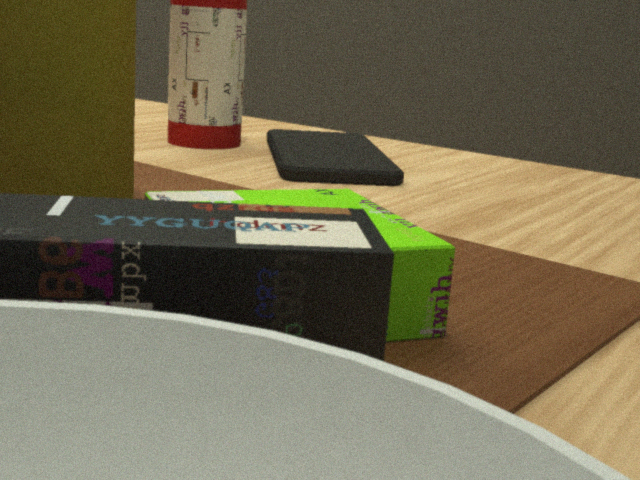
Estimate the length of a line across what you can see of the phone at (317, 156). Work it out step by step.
True size ~ 6.9 cm
Endpoints: (272, 154), (392, 161)
Apparent size = sqrt((392 - 272)**2 + (161 - 154)**2) = 120 px
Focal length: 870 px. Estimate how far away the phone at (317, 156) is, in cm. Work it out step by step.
Distance = focal length * true size / apparent size = 870 * 6.9 / 120 = 50.0 cm
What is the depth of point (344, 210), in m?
0.211
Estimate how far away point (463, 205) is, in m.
0.437
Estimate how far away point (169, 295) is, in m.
0.177
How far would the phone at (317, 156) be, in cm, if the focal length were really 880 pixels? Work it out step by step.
Distance = focal length * true size / apparent size = 880 * 6.9 / 120 = 50.6 cm
